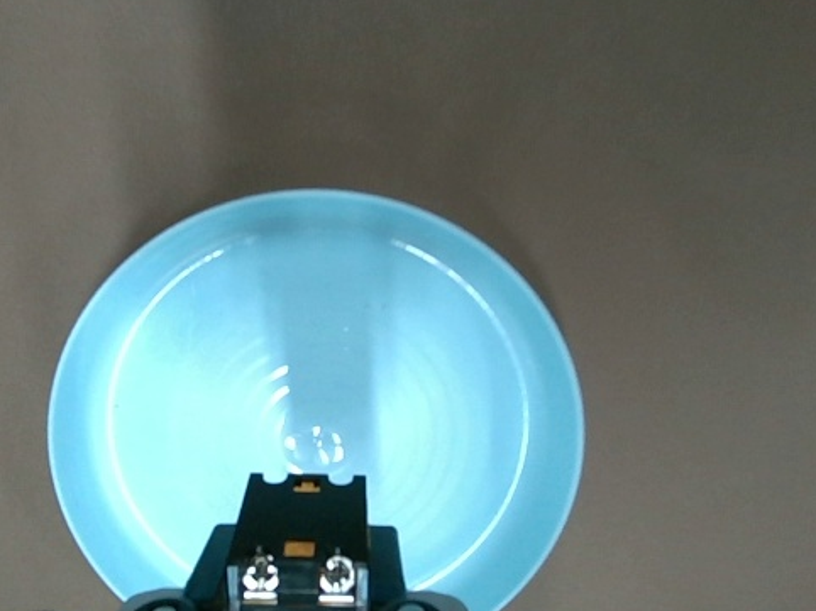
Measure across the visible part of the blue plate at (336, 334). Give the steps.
Actual size ≈ 17.9 cm
Opposite edges: (55, 383), (582, 418)
Size in the image = √((582 − 55)² + (418 − 383)²) = 528 px
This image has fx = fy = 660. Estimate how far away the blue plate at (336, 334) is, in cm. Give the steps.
Distance = focal length × actual size / size in the image = 660 × 17.9 / 528 = 22.4 cm
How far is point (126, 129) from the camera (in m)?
0.211
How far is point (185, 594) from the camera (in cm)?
12.5
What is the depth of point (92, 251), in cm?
22.2
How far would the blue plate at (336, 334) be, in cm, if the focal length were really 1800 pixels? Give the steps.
Distance = focal length × actual size / size in the image = 1800 × 17.9 / 528 = 61.0 cm
